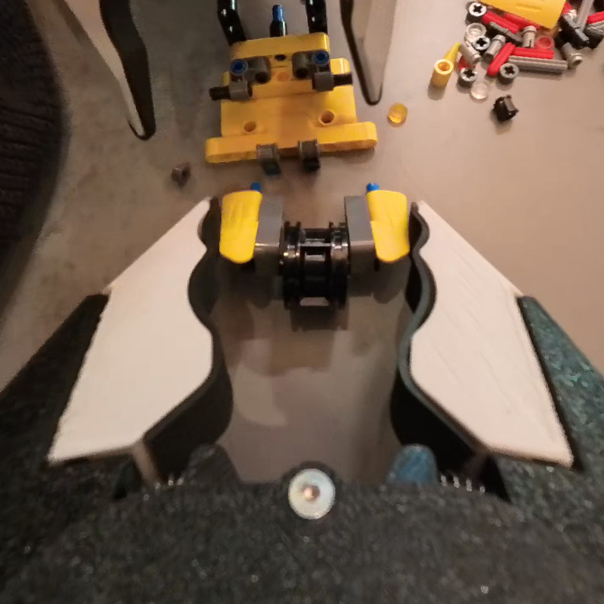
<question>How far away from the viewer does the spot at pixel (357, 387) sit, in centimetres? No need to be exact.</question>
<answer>That's 15 cm.</answer>
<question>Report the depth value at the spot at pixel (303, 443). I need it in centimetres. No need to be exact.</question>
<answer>About 15 cm from the camera.</answer>
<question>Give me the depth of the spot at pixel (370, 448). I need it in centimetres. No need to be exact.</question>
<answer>I'd say 15 cm.</answer>
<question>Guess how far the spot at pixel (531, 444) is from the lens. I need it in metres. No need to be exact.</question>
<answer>0.06 m.</answer>
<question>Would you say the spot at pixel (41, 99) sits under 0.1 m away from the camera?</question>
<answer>Nope</answer>
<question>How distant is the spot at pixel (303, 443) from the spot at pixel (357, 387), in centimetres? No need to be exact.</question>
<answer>Just about 3 cm.</answer>
